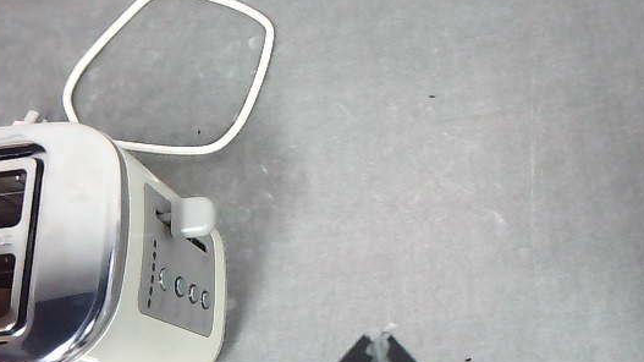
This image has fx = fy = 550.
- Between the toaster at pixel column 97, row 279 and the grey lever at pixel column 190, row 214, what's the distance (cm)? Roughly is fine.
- Around 7 centimetres.
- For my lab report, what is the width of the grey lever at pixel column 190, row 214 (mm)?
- Around 35 millimetres.
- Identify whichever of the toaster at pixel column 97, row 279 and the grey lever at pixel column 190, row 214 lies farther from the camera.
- The grey lever.
